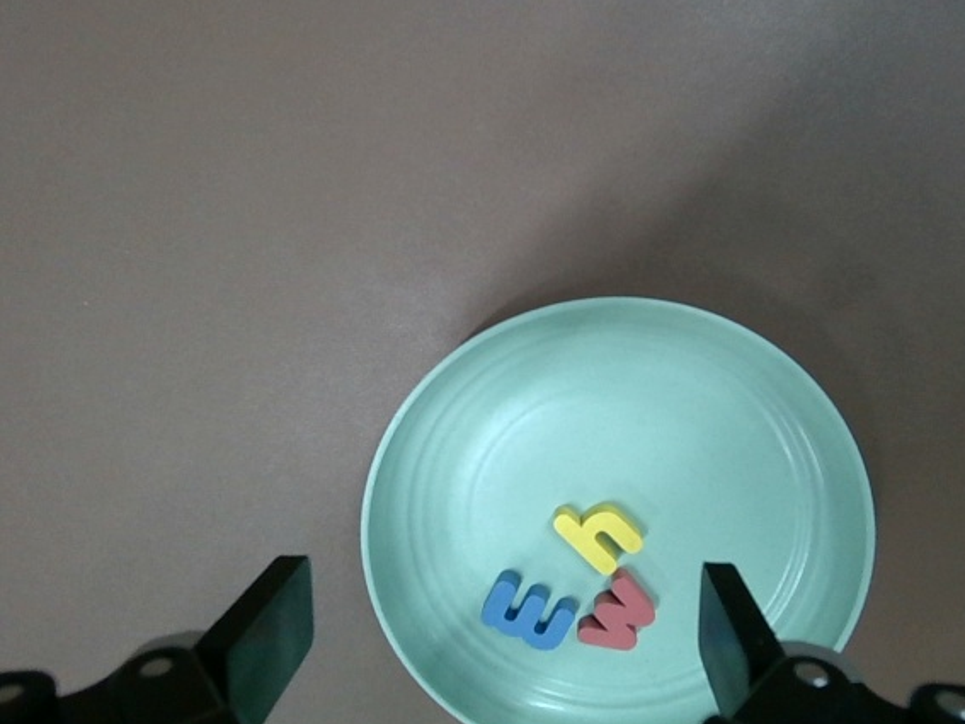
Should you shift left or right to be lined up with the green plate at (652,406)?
Right.
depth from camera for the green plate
26.8 centimeters.
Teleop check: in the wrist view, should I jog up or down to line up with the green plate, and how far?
Up 2.8 centimeters.
